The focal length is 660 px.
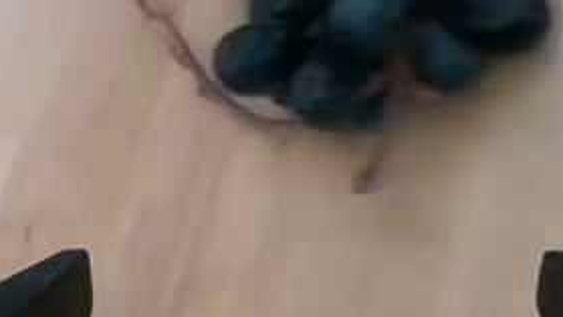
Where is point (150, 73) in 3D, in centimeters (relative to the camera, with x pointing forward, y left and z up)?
(20.9, 4.2, 2.7)

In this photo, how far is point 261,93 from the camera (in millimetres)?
166

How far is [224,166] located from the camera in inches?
7.38

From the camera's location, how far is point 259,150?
7.30 inches

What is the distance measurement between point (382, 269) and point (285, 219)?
30 mm

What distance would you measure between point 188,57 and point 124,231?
0.189 ft

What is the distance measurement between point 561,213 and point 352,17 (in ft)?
0.217

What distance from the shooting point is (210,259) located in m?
0.179

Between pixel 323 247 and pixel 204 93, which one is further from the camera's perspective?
pixel 204 93

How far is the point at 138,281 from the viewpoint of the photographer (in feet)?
0.606

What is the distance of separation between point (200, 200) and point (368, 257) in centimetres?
5.2

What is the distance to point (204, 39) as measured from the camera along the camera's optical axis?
0.205 metres

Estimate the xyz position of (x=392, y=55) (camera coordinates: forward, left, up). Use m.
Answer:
(0.160, -0.027, 0.025)

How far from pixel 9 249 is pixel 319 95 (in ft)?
0.380

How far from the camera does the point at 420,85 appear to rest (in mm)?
169

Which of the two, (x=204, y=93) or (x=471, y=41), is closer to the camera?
(x=471, y=41)

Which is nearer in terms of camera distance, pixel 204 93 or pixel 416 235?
pixel 416 235

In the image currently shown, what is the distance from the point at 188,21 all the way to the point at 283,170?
0.209 feet

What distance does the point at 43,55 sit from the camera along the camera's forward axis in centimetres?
22.9

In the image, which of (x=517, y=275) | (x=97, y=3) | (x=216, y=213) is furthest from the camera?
(x=97, y=3)

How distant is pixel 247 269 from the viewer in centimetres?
17.5

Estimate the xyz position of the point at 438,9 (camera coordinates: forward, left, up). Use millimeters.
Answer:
(158, -37, 35)

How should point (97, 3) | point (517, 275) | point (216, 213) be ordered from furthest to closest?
point (97, 3) → point (216, 213) → point (517, 275)
